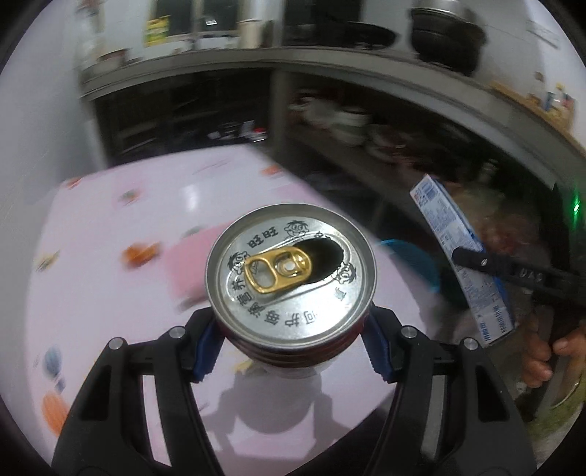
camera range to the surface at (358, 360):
194 millimetres
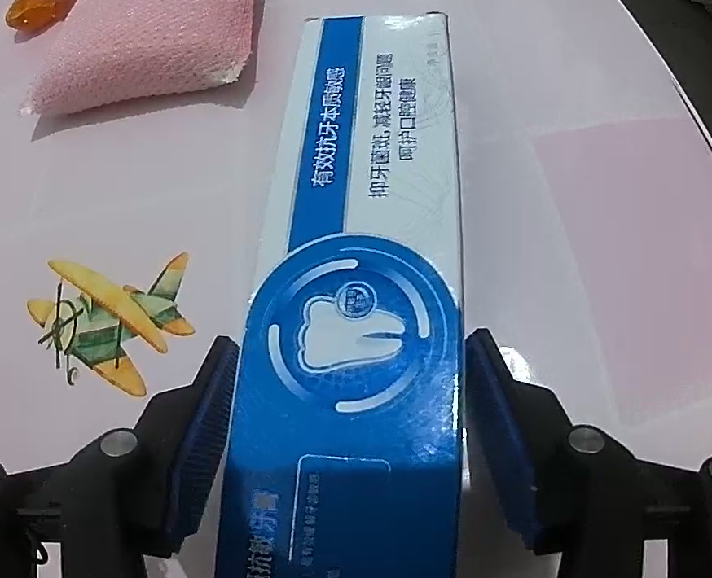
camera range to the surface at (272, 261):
108 millimetres
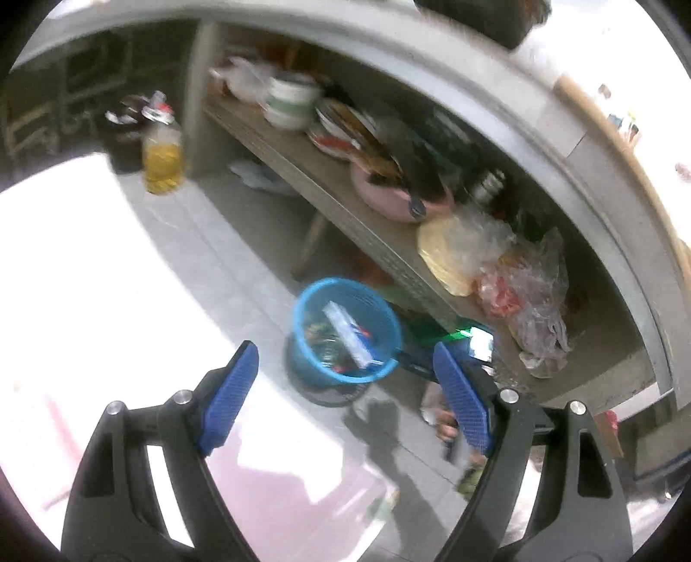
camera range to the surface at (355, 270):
964 millimetres
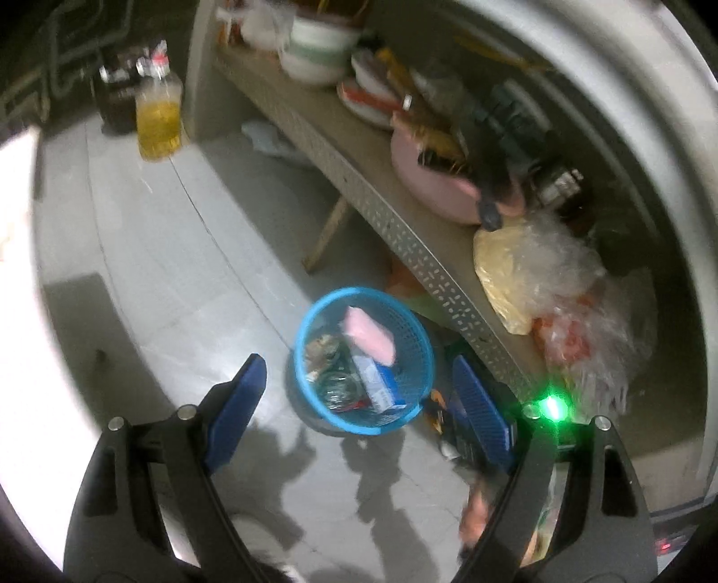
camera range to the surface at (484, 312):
377 millimetres
